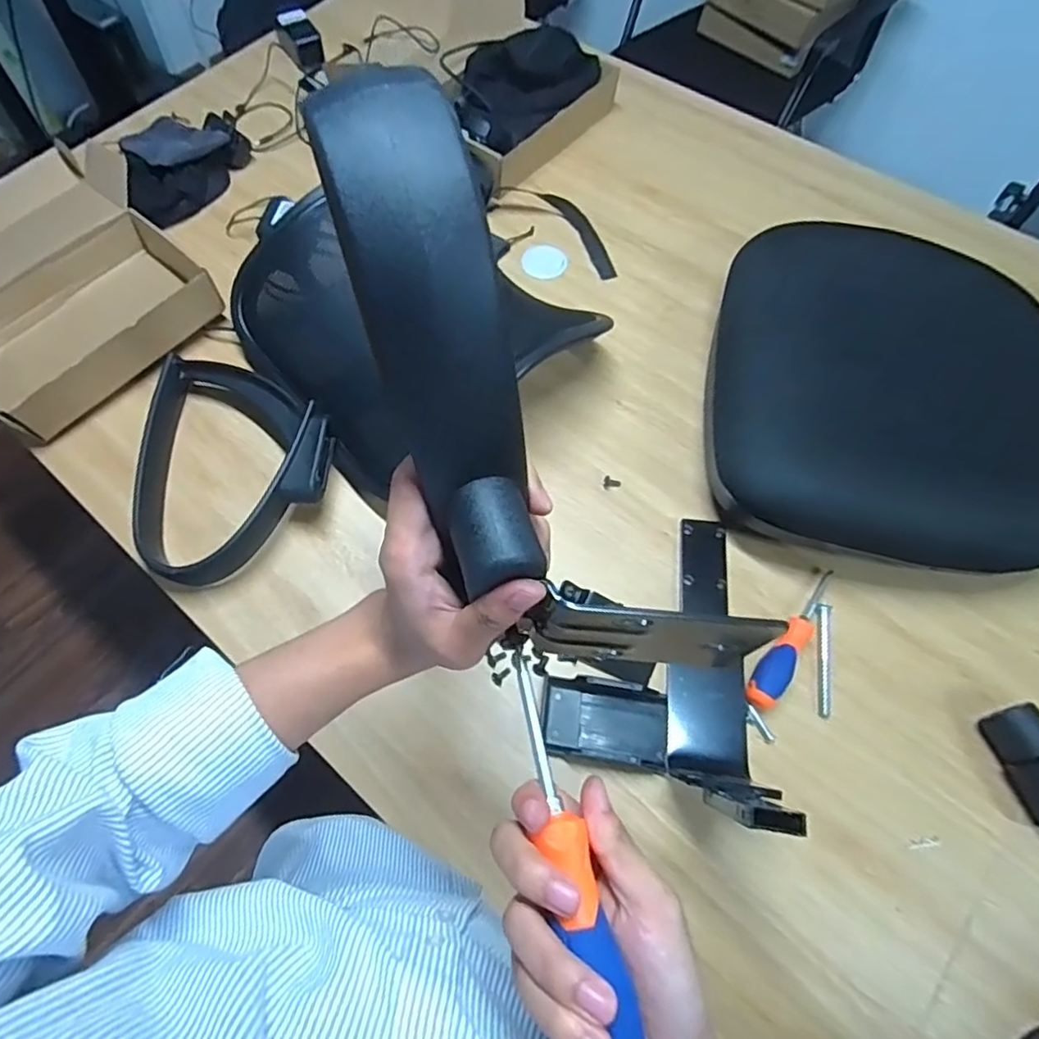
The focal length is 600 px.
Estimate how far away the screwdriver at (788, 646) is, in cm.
64.1
